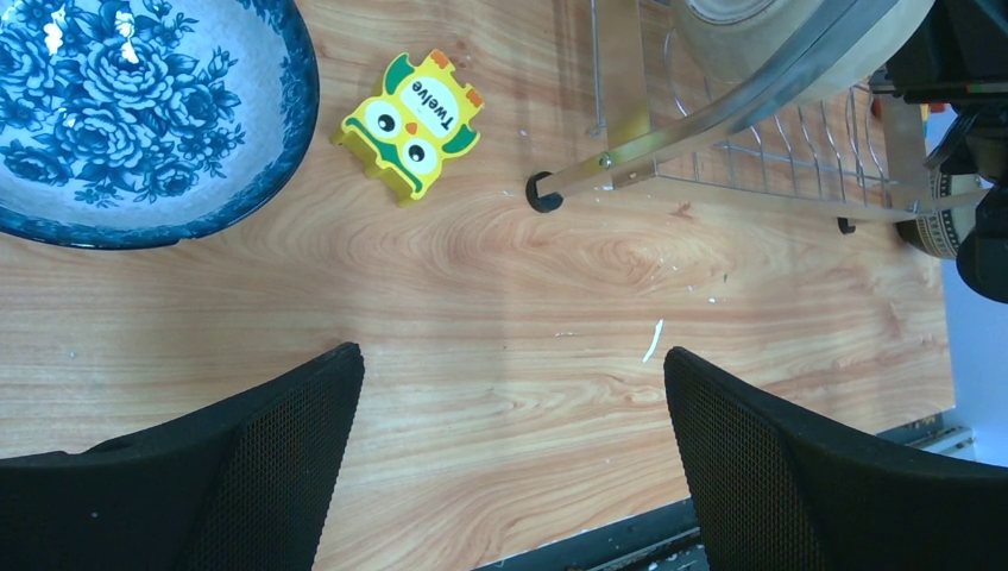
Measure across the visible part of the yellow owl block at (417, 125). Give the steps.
Physical size ≈ 4.8 cm
Opposite edges: (376, 86), (452, 159)
Apparent size = √((452 - 376)² + (159 - 86)²) = 105 px
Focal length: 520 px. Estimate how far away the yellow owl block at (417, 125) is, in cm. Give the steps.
Distance = focal length × physical size / apparent size = 520 × 4.8 / 105 = 23.8 cm
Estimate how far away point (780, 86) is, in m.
0.18
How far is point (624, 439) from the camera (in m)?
0.33
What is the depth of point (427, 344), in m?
0.26
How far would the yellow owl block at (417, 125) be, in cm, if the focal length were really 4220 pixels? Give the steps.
Distance = focal length × physical size / apparent size = 4220 × 4.8 / 105 = 192.9 cm
